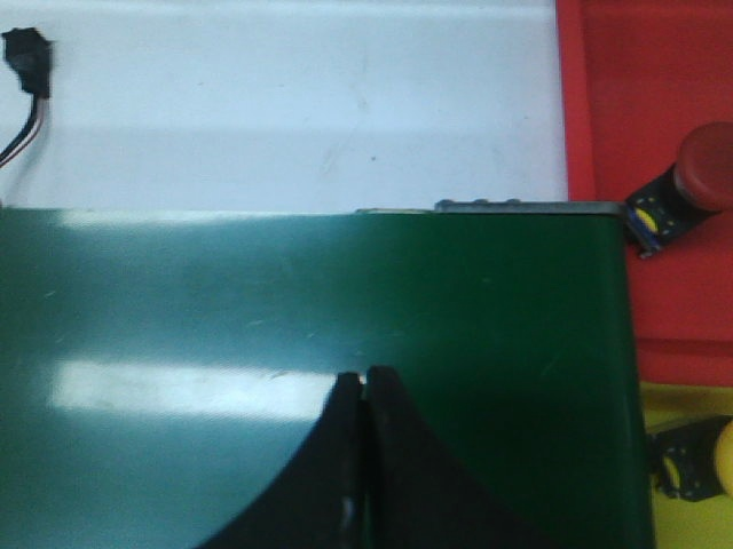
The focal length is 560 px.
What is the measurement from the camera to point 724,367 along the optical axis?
251mm

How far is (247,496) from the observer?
0.207 metres

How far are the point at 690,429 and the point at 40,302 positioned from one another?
0.269m

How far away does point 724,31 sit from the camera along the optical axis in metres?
0.323

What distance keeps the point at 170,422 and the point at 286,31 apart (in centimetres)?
23.2

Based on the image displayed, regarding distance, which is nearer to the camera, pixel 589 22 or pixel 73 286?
pixel 73 286

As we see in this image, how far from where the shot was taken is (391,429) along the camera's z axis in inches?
3.46

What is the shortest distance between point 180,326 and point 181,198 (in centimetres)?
10.9

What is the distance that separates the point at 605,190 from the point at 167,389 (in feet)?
0.774

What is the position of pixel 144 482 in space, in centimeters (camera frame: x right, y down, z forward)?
(-8.0, 8.1, 20.9)

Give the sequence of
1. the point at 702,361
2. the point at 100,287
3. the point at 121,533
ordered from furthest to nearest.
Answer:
1. the point at 702,361
2. the point at 100,287
3. the point at 121,533

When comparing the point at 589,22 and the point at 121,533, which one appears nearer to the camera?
the point at 121,533

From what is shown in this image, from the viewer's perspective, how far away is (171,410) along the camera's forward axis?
0.216 meters

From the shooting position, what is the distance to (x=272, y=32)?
334mm

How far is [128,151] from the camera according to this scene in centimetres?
31.8

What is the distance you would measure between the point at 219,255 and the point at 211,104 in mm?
132

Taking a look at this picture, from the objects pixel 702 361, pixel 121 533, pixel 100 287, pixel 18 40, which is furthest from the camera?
pixel 18 40

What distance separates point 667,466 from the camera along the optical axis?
23.4 cm

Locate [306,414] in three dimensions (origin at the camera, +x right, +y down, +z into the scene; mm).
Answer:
(-22, 58, 214)

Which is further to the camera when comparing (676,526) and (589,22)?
(589,22)

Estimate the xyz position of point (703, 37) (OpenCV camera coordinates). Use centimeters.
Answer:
(19.4, -12.8, 32.3)

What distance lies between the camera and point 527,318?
0.221 meters

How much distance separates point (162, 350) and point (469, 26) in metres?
0.248
